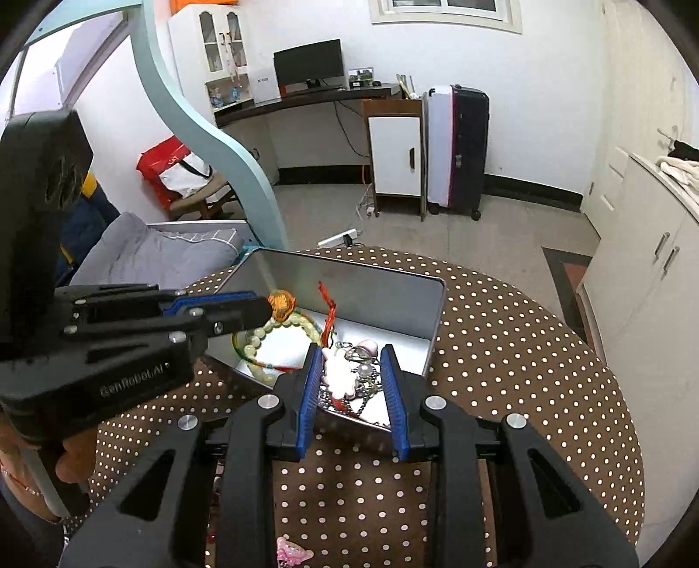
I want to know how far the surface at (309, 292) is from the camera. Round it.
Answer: 21 centimetres.
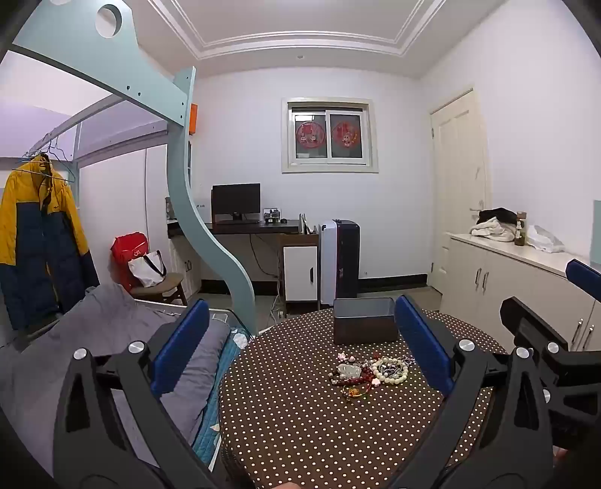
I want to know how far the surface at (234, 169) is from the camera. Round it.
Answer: 231 centimetres.
